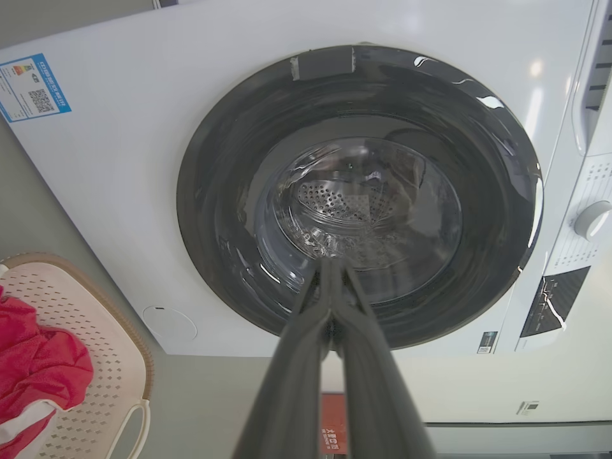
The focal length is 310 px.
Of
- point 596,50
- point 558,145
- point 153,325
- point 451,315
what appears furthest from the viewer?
point 153,325

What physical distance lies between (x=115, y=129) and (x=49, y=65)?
0.295 ft

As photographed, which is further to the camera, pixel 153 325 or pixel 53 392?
pixel 153 325

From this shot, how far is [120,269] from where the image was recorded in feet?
1.78

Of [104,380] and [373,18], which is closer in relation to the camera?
[373,18]

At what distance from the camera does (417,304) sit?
476 millimetres

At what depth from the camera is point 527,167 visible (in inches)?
12.17

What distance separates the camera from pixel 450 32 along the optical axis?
0.875ft

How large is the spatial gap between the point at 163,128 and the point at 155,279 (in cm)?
28.0

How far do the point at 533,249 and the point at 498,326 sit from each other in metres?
0.17

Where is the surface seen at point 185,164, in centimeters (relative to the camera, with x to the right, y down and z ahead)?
(-14.1, -7.7, 37.3)

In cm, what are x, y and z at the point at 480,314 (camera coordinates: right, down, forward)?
(28.8, 14.1, 48.5)

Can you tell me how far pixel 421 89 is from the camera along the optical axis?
11.13 inches

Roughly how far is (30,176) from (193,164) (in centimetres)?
27.3

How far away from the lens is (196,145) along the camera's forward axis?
357 millimetres

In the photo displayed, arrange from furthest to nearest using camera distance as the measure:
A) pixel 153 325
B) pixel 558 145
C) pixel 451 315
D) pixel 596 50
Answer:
pixel 153 325
pixel 451 315
pixel 558 145
pixel 596 50

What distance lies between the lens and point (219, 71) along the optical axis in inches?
12.75

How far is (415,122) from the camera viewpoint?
12.06 inches

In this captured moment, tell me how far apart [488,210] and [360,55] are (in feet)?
0.76

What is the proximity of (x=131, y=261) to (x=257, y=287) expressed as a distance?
0.22m

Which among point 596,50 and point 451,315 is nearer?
point 596,50

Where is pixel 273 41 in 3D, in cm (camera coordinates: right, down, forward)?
(-3.2, -18.4, 29.8)

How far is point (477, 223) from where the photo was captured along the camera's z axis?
37.2cm
